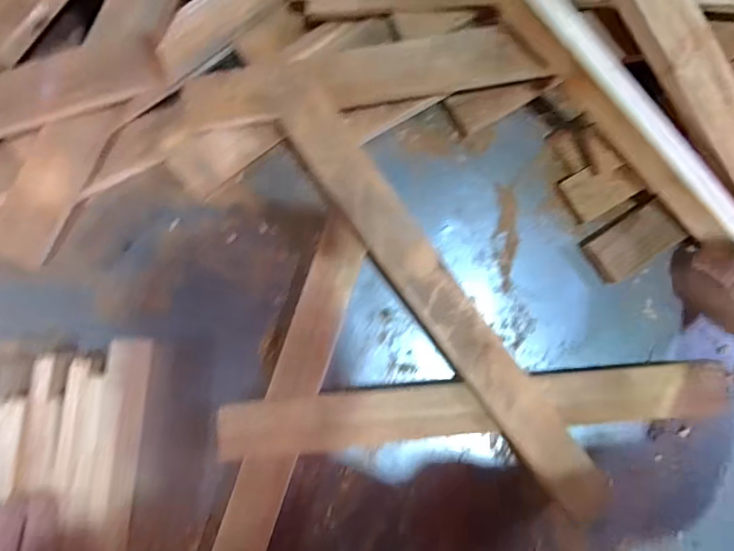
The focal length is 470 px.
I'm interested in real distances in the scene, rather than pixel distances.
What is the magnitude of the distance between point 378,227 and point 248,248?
0.160 m

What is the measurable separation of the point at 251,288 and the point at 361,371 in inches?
5.89

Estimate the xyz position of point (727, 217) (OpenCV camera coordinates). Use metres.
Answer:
(0.329, -0.053, 0.430)

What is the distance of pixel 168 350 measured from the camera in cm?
51.0

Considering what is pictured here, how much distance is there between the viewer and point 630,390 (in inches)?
18.78

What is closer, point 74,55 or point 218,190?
point 74,55

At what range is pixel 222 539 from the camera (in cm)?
46.4

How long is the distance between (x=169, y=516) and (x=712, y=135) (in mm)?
649

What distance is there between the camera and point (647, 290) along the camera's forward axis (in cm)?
50.1

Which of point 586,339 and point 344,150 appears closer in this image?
point 344,150

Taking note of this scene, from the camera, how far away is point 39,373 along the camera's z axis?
0.460 m

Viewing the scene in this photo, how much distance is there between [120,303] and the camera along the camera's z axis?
50.9 cm

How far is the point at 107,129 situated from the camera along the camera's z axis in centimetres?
48.0

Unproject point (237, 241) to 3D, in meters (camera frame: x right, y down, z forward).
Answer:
(-0.143, -0.038, 0.518)

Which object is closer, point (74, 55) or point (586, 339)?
point (74, 55)

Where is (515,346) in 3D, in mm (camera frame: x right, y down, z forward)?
(158, 76, 500)

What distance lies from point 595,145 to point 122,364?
51.9cm

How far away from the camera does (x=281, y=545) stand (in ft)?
1.568

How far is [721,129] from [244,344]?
50.9 cm

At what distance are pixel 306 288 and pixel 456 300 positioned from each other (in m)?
0.153

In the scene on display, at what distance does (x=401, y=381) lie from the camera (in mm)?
495
